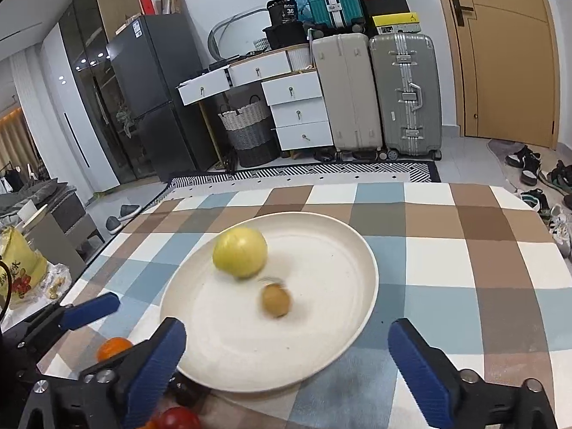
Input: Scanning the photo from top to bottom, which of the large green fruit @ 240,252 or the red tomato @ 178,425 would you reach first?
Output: the large green fruit
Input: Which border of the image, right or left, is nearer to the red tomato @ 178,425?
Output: left
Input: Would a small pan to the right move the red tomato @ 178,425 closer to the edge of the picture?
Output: yes
